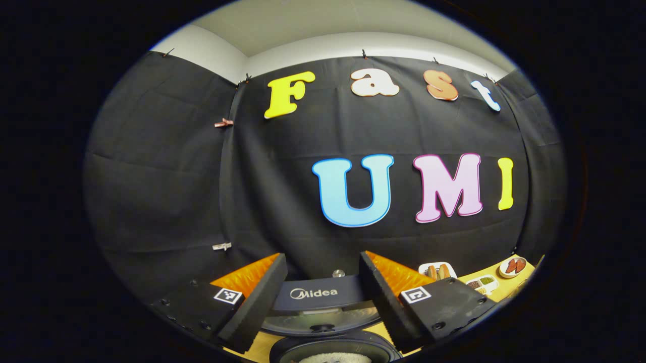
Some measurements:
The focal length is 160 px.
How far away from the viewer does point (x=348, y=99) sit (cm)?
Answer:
66.2 centimetres
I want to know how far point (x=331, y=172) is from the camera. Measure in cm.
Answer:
65.1 centimetres
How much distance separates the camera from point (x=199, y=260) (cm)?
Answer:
48.2 centimetres
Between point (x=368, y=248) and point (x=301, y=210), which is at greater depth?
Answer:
Point (x=301, y=210)
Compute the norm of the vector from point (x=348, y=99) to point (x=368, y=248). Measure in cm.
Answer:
75.2 centimetres
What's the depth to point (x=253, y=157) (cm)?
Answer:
72.8 centimetres
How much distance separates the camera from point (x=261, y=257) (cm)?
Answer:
67.0 centimetres
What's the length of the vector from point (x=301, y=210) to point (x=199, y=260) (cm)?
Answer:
56.4 centimetres
